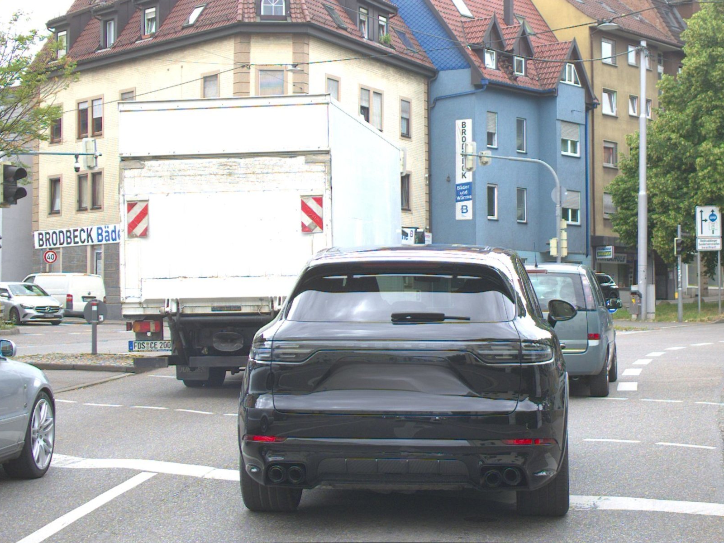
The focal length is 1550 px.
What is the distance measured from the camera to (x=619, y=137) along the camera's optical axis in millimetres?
78592

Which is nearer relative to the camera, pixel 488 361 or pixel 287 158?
pixel 488 361

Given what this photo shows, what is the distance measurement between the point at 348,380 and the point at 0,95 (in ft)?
127

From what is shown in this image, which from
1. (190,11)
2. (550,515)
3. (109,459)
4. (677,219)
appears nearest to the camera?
(550,515)

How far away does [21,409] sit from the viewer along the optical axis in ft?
33.6

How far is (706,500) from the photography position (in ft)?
33.5

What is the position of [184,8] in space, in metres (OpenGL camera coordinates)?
(-7.40, 10.88, -64.70)

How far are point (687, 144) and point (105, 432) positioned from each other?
153 feet

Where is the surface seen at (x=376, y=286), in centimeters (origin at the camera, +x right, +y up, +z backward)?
(8, -8, -856)

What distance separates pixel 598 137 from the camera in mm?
74994

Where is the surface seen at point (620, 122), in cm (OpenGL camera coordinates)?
(1312, 752, -7870)

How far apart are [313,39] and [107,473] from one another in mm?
50479

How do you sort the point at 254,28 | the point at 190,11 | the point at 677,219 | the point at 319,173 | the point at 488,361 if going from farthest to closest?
the point at 190,11 → the point at 254,28 → the point at 677,219 → the point at 319,173 → the point at 488,361

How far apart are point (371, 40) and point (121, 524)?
5568 centimetres

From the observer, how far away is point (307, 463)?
8560mm

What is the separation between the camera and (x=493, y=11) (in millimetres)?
74297

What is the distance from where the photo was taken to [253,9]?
60.5m

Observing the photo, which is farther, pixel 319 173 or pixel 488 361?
pixel 319 173

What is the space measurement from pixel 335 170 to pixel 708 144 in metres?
42.2

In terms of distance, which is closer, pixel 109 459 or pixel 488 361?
pixel 488 361

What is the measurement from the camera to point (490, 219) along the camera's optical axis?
228ft

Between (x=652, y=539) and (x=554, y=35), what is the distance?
233 feet

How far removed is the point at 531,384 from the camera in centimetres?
837
